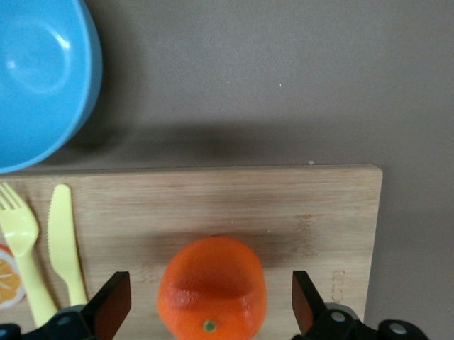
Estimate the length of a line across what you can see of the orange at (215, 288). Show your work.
Real span ≈ 7.0 cm
Opposite edges: (159, 288), (265, 288)
Span in the image = 265 - 159 = 106 px
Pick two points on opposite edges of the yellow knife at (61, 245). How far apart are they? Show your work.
Real span ≈ 2.1 cm
Opposite edges: (48, 247), (75, 243)
Span in the image = √((75 - 48)² + (247 - 243)²) = 27 px
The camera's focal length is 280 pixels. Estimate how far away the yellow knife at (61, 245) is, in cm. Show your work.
Distance from the camera = focal length · real span / span in the image = 280 · 2.1 / 27 = 21.8 cm
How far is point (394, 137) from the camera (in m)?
0.205
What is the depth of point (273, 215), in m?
0.207
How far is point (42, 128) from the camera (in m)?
0.179
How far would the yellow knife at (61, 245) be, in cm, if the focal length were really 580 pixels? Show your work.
Distance from the camera = focal length · real span / span in the image = 580 · 2.1 / 27 = 45.1 cm
